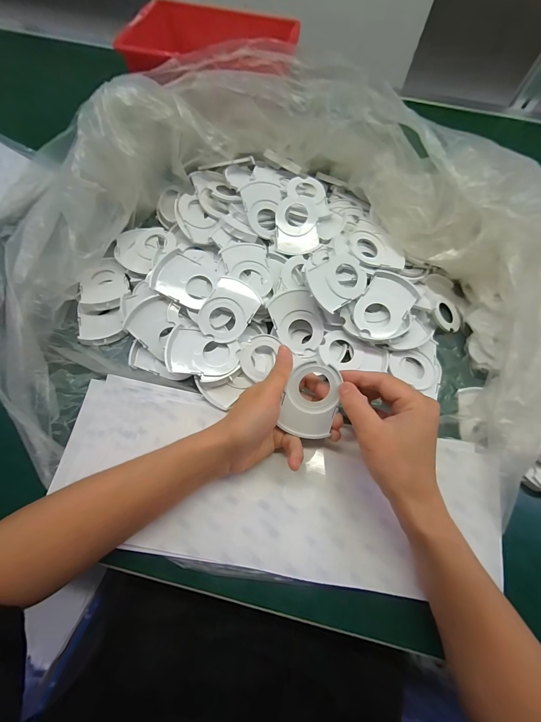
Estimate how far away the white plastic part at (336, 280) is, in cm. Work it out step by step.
Opposite edges: (313, 296), (361, 267)
Actual size ≈ 6.5 cm
Size in pixels = √((361 - 313)² + (296 - 267)²) = 56 px
Focal length ≈ 280 px
Depth = focal length · actual size / size in pixels = 280 · 6.5 / 56 = 32.5 cm
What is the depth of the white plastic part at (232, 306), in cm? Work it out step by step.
Opposite edges: (242, 281), (207, 335)
Actual size ≈ 7.3 cm
Size in pixels = √((242 - 207)² + (335 - 281)²) = 64 px
Depth = focal length · actual size / size in pixels = 280 · 7.3 / 64 = 31.9 cm
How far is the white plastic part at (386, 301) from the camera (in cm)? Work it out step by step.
Opposite edges: (398, 274), (372, 340)
Actual size ≈ 8.1 cm
Size in pixels = √((398 - 372)² + (340 - 274)²) = 71 px
Depth = focal length · actual size / size in pixels = 280 · 8.1 / 71 = 31.9 cm
